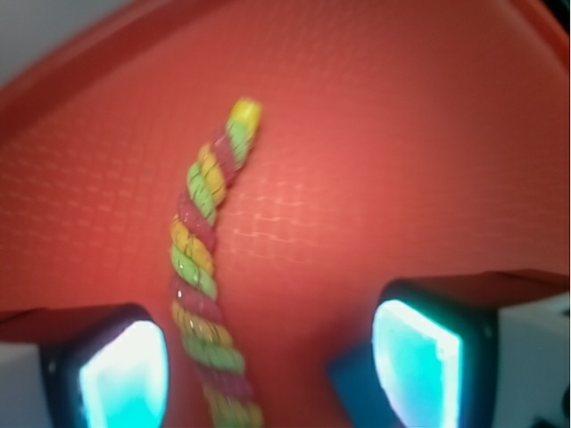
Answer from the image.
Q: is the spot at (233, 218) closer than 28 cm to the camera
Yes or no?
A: yes
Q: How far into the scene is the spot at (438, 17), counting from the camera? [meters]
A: 0.153 m, roughly.
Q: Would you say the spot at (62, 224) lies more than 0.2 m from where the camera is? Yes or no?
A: no
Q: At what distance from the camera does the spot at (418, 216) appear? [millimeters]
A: 132 mm or so.
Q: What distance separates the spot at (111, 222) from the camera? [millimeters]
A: The spot at (111, 222) sits about 128 mm away.
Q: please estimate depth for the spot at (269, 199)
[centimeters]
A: It's 13.2 cm away.
